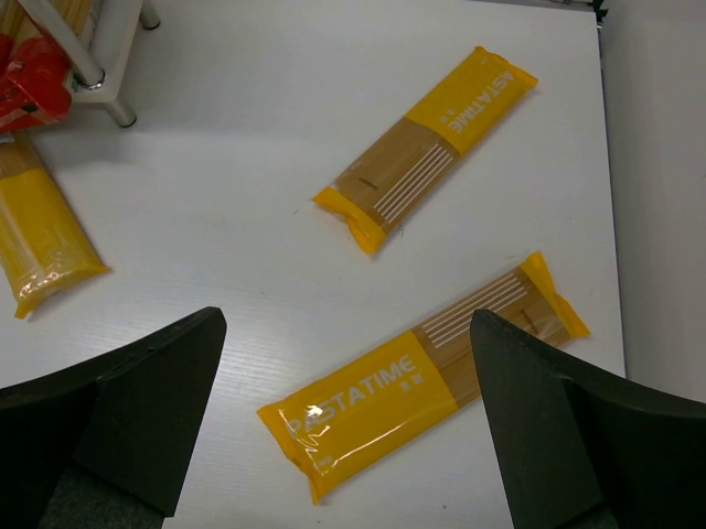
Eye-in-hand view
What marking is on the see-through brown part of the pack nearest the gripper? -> It has several thin white parallel lines running along it.
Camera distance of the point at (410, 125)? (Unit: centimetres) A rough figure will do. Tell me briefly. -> The depth is 50 centimeters.
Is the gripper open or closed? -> Open
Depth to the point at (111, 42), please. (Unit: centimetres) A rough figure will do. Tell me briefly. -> 47 centimeters from the camera.
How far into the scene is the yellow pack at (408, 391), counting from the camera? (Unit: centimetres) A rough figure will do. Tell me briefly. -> It's 39 centimeters away.
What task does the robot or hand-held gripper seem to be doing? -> Picking up packs of pasta
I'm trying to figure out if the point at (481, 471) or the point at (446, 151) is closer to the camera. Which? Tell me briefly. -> I'd say the point at (481, 471).
